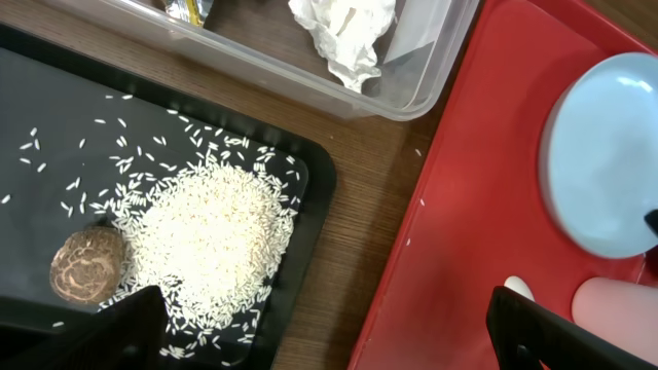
[request] Is the red tray at pixel (480, 236) beyond where the jaws end up after a 70 mm advance along their pointing direction?
A. No
B. Yes
[reply] B
[request] Figure out the distance from the fingertips to the black tray at pixel (37, 227).
A. 435 mm
B. 216 mm
C. 616 mm
D. 307 mm
[reply] B
[request] Which direction and how far sideways to align the fingertips with the red tray at pixel (480, 236)?
A. 133 mm to the right
B. 133 mm to the left
[reply] A
